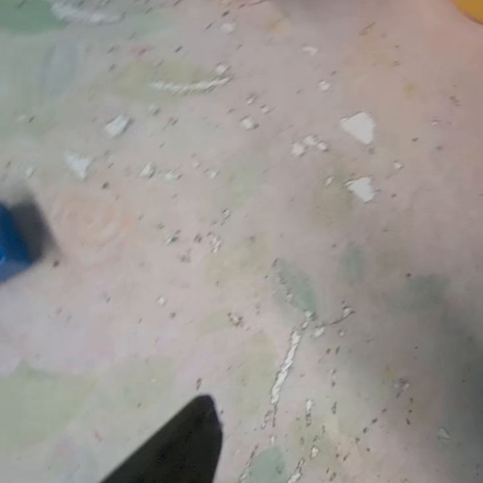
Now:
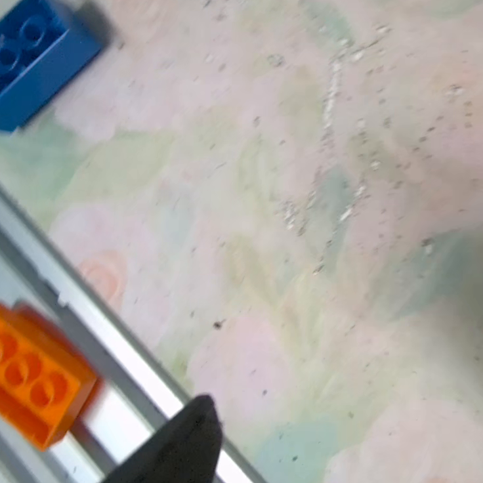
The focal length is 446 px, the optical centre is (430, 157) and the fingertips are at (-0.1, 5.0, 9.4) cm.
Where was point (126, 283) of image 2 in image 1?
out of view
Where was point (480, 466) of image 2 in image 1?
out of view
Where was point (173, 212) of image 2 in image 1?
[68, 481]
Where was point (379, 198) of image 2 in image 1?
out of view
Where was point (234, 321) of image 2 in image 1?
out of view
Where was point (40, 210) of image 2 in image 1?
out of view
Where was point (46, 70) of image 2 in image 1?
out of view
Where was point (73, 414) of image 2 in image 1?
out of view
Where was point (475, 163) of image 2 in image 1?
[408, 462]
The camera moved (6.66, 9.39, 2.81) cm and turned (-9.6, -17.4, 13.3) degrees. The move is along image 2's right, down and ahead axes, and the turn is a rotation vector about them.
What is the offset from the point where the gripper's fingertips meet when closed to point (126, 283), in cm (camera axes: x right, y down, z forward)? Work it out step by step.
Match in image 1: out of view, so can't triangulate
Estimated depth ≈ 21.6 cm
Right of the camera ≈ -14.9 cm
Down from the camera ≈ 5.7 cm
From the fingertips = (right, down, depth) − fingertips = (-14.9, 5.7, 21.6) − (-0.1, 5.0, 9.4) = (-14.8, 0.7, 12.2) cm
Between the fingers? no
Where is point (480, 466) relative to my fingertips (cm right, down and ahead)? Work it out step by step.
Match in image 1: out of view, so can't triangulate
Estimated depth ≈ 18.9 cm
Right of the camera ≈ 2.1 cm
Down from the camera ≈ 12.2 cm
From the fingertips = (right, down, depth) − fingertips = (2.1, 12.2, 18.9) − (-0.1, 5.0, 9.4) = (2.2, 7.2, 9.5) cm
Between the fingers? no
